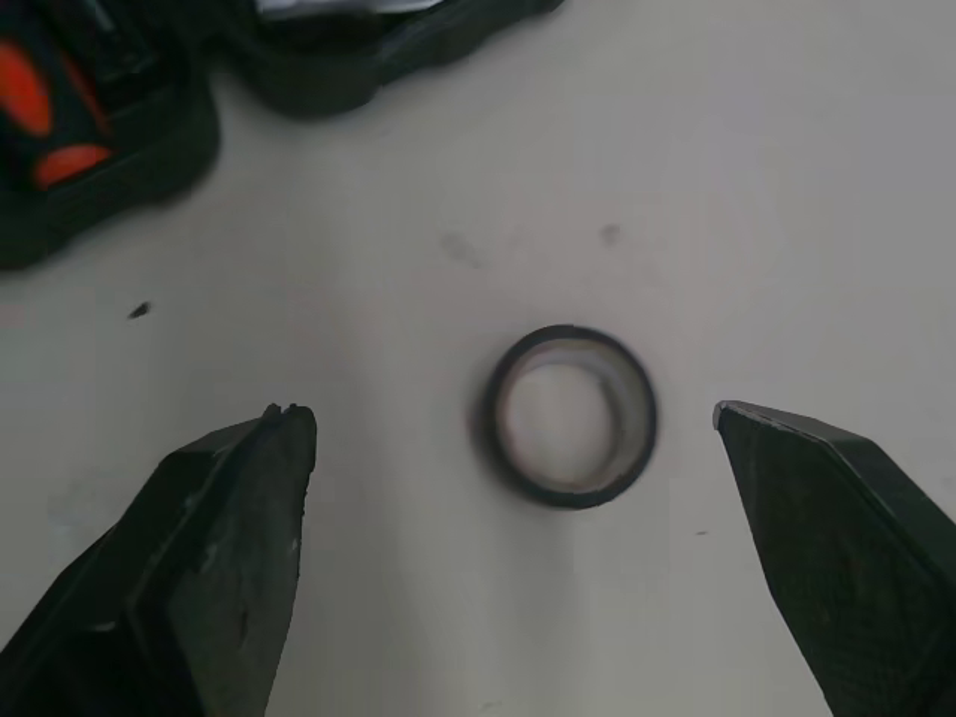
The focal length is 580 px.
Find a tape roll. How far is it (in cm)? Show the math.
Pixel: (569, 414)
Endpoints: (569, 326), (569, 508)
Size in the image = 508 − 326 = 182 px
Physical size ≈ 5.3 cm
Distance from the camera = focal length × physical size ÷ size in the image = 580 × 5.3 ÷ 182 = 16.9 cm
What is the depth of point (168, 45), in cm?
17.7
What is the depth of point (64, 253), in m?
0.17
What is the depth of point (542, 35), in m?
0.22
